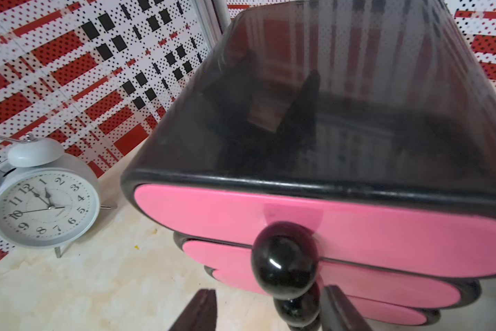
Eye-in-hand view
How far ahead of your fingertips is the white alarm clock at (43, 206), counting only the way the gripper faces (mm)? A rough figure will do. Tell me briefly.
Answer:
Approx. 178 millimetres.
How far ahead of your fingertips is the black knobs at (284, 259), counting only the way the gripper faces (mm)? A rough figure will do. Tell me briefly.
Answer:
Approx. 9 millimetres.
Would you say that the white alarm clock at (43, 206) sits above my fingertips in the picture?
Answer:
Yes.
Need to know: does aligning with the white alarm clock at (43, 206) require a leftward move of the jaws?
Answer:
yes
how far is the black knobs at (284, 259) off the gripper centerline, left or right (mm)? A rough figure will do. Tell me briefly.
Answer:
Around 8 millimetres to the right.
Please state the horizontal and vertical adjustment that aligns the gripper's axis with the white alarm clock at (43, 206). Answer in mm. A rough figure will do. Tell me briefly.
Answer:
You'd move 281 millimetres to the left and 77 millimetres down.
